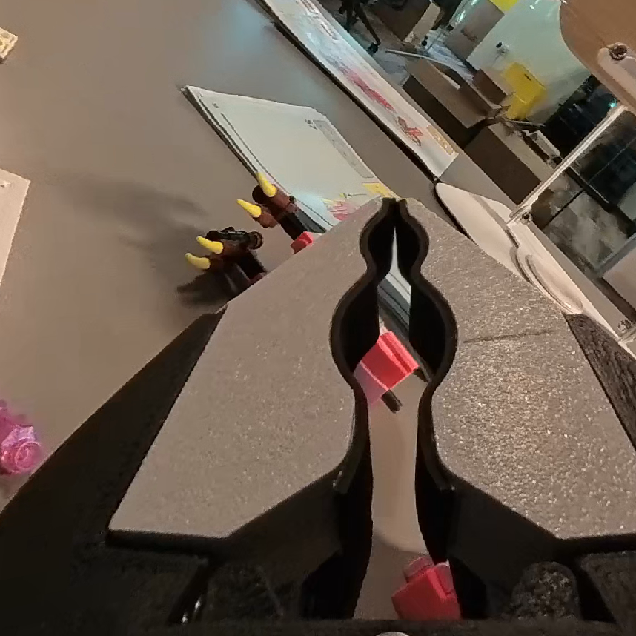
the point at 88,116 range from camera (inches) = 9.7
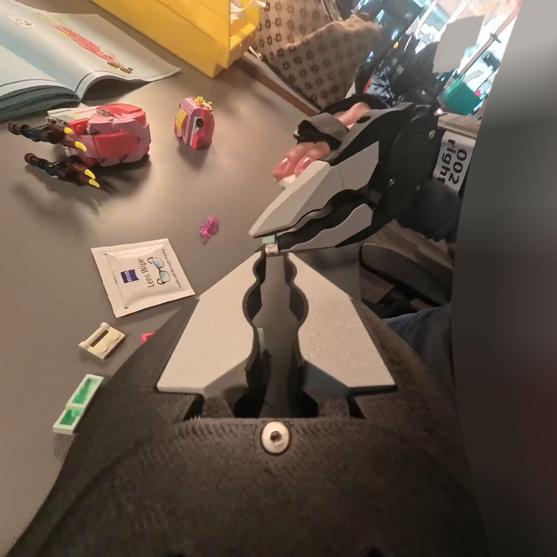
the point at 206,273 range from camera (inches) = 7.5
